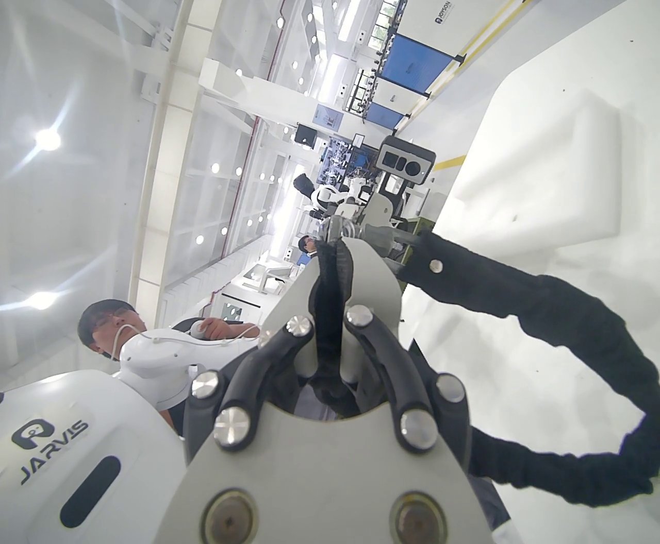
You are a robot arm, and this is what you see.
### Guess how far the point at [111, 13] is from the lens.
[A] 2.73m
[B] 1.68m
[A]

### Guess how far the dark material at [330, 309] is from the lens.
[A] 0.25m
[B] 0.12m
[B]

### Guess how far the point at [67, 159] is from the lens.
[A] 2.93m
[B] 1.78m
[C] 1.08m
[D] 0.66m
[A]

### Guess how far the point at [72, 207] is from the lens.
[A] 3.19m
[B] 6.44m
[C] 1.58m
[A]

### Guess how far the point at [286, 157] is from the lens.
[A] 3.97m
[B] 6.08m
[B]

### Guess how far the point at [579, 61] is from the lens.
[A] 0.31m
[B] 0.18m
[A]

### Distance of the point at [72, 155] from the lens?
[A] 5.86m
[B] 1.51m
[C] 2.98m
[C]

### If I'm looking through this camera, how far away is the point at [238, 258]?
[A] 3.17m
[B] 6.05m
[B]

